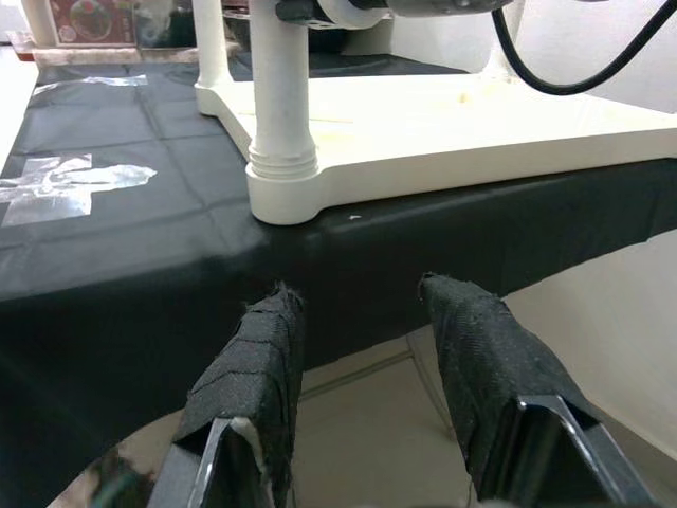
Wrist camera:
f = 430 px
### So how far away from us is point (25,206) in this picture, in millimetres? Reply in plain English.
Point (25,206) sits 330 millimetres from the camera.

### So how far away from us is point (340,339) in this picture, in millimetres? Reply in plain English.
Point (340,339) sits 333 millimetres from the camera.

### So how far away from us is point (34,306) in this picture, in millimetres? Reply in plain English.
Point (34,306) sits 237 millimetres from the camera.

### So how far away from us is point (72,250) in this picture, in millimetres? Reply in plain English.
Point (72,250) sits 281 millimetres from the camera.

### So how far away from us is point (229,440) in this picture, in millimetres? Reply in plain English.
Point (229,440) sits 61 millimetres from the camera.

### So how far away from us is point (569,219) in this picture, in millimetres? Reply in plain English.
Point (569,219) sits 412 millimetres from the camera.

